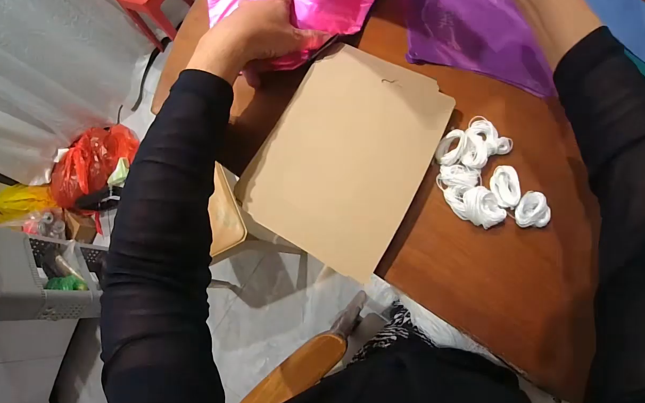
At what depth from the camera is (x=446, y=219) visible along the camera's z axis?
0.28m

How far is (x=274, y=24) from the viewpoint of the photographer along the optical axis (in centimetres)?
26.2

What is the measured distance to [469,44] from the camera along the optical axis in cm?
29.7

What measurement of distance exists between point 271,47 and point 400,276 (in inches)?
9.21

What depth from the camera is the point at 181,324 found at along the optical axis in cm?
23.2

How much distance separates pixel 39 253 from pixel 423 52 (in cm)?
130.5

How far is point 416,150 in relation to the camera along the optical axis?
0.26 meters

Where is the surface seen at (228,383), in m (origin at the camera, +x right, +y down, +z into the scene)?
(-0.338, 0.703, 1.068)

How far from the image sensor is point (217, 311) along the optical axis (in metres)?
1.14

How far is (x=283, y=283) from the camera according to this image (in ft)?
3.66

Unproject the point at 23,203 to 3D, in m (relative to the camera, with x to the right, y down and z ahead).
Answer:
(-1.335, 0.034, 1.003)

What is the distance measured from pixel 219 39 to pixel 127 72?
4.828 ft

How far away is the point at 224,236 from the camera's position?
66.4 centimetres

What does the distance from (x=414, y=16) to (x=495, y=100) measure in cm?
13.0

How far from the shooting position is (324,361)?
0.41 m

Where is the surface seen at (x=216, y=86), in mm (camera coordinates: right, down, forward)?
(-84, -92, 240)
